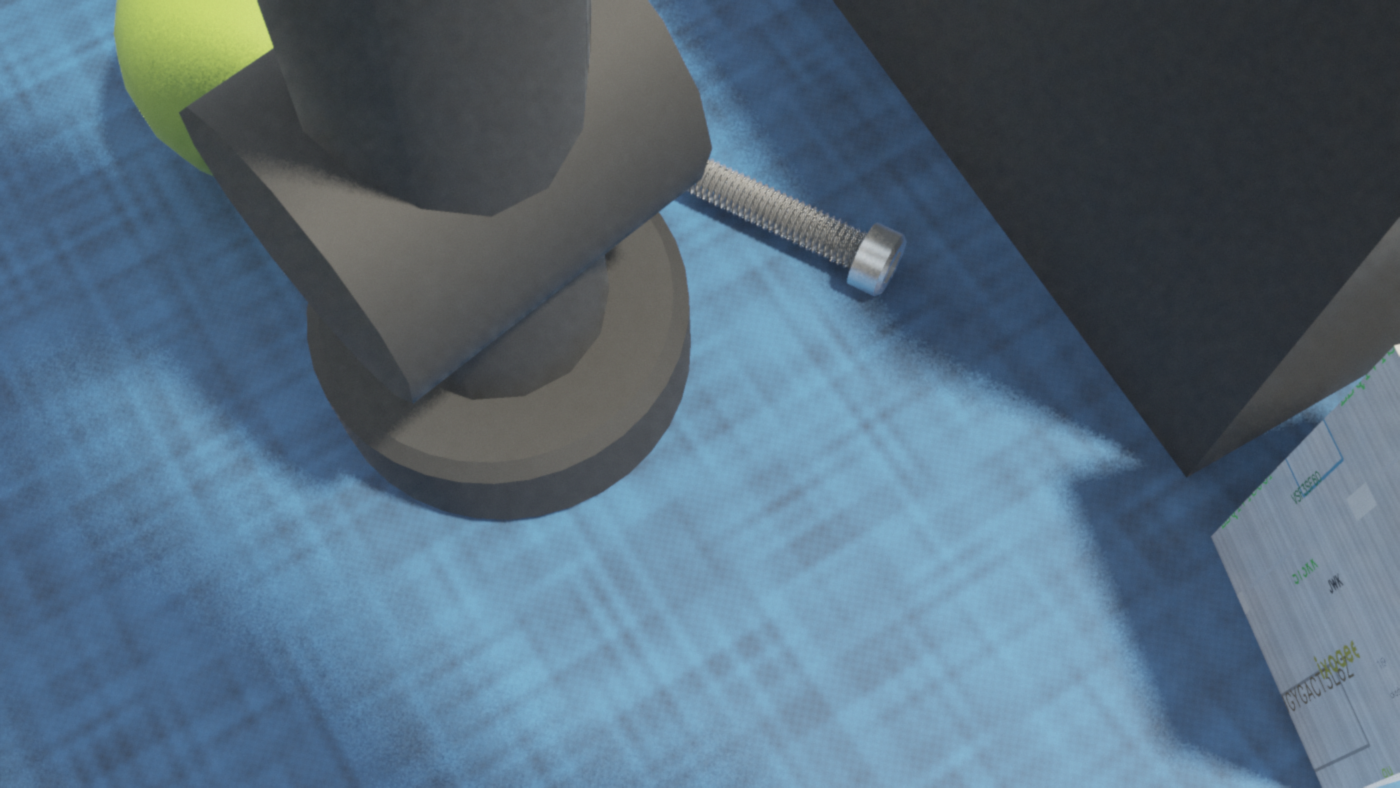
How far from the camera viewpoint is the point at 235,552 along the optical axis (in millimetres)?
392

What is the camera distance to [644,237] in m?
0.388

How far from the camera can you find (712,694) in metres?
0.376

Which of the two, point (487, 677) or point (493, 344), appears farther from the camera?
point (487, 677)

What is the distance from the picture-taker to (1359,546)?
317 millimetres

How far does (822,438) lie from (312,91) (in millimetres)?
191

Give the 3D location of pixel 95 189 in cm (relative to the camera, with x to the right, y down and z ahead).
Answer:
(-17.5, -5.9, 43.6)

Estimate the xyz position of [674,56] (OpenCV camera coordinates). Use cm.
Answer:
(-0.5, -6.7, 29.9)

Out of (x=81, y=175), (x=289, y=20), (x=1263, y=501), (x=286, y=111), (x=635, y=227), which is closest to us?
(x=289, y=20)

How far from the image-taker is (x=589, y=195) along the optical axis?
30.0cm

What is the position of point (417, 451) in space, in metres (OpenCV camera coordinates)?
(-0.069, 0.014, 0.366)

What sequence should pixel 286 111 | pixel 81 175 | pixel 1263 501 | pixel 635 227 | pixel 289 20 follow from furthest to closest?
pixel 81 175, pixel 1263 501, pixel 635 227, pixel 286 111, pixel 289 20

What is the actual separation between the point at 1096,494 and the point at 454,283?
192 mm

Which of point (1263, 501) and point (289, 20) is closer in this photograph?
point (289, 20)

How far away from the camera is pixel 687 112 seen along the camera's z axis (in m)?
0.305

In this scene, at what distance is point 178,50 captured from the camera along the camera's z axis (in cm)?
37.6

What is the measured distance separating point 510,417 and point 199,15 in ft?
0.415

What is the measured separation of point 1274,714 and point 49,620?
30.9 cm

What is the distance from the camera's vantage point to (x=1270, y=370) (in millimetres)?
336

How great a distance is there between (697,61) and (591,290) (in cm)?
12.6

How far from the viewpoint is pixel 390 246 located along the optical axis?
0.279 metres

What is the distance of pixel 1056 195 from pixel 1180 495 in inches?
3.36

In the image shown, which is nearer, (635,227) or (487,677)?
(635,227)
